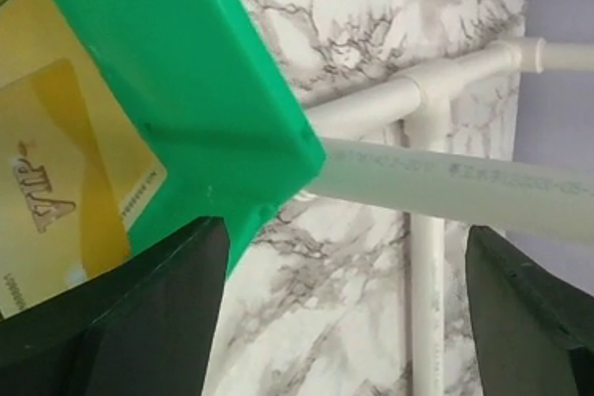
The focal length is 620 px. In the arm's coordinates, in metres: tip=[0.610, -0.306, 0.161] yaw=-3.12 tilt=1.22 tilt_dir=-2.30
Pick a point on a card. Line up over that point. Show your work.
Card: pixel (15, 163)
Where the gripper would land: (37, 201)
Gap right in the image: about -0.008 m
Gap up in the image: about 0.013 m
Image right, in the arm's axes = (cos(yaw), sin(yaw)) = (cos(-3.12), sin(-3.12)) = (-1.000, -0.022)
Image up, in the arm's axes = (-sin(yaw), cos(yaw)) = (0.022, -1.000)
Move = gap right * image right + gap up * image up = -0.008 * (-1.000, -0.022) + 0.013 * (0.022, -1.000) = (0.008, -0.013) m
Target = tip + move = (0.610, -0.306) + (0.008, -0.013) = (0.618, -0.319) m
Length of the move = sqrt(0.008^2 + (-0.013)^2) = 0.015 m
Lined up before moving (within 0.02 m)? 0.015 < 0.02, so yes
